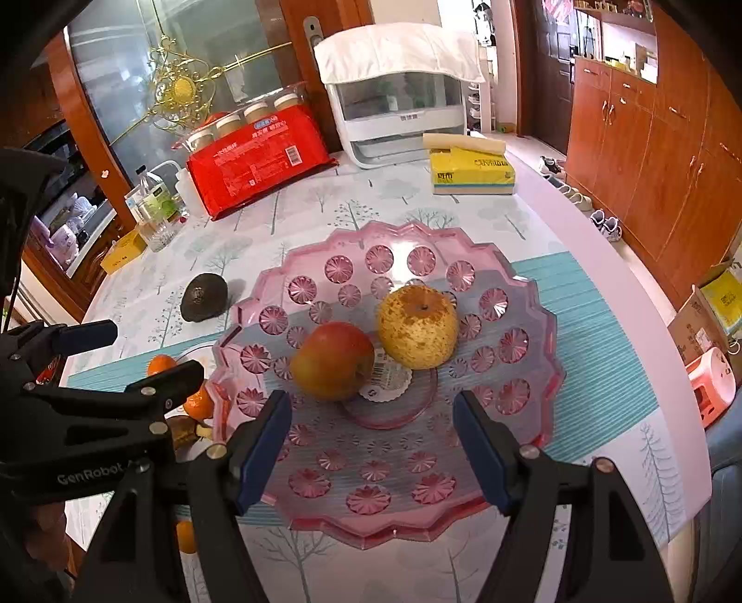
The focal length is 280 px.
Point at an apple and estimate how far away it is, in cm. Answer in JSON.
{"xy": [333, 361], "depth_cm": 20.5}
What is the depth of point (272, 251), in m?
0.41
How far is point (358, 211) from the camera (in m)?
0.42
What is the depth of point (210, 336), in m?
0.33
